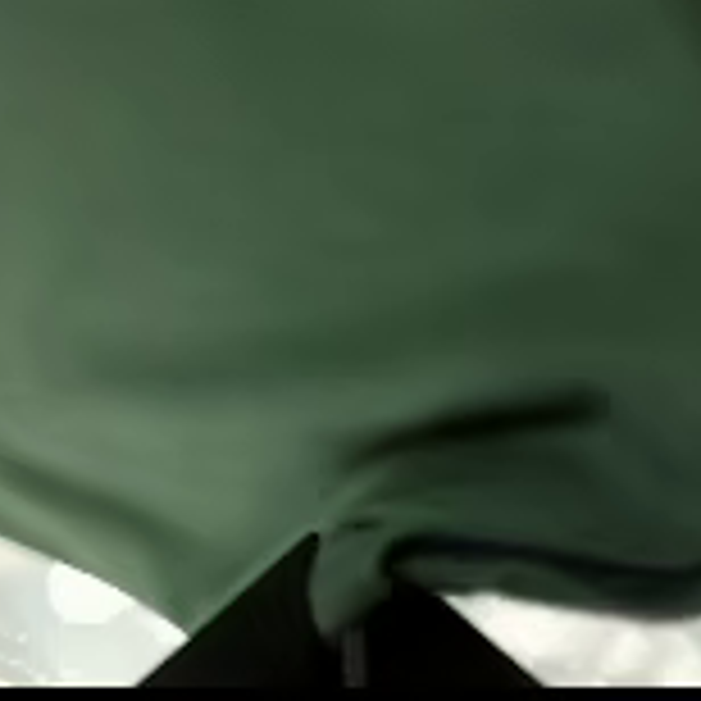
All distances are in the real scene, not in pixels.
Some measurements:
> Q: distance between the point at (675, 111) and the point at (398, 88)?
About 41 millimeters, straight-line.
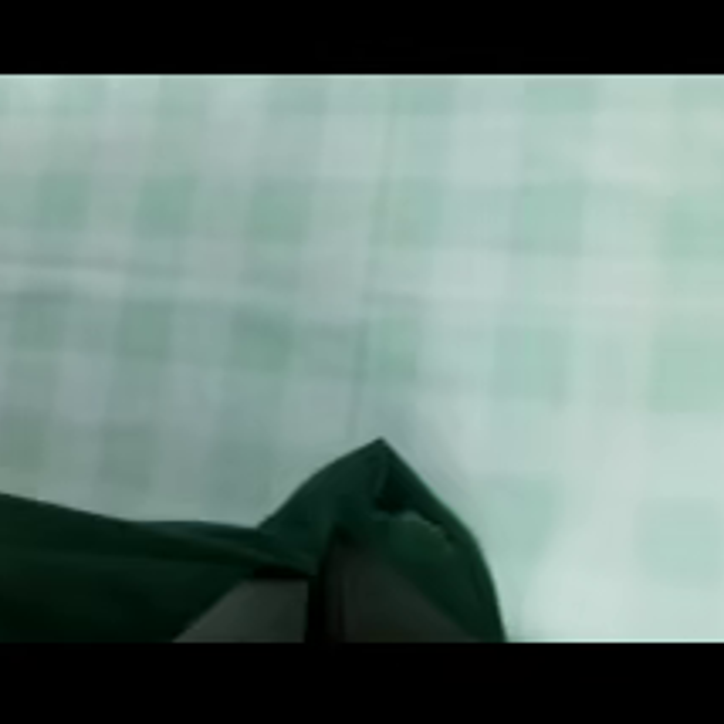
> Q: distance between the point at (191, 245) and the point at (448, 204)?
About 164 millimeters, straight-line.
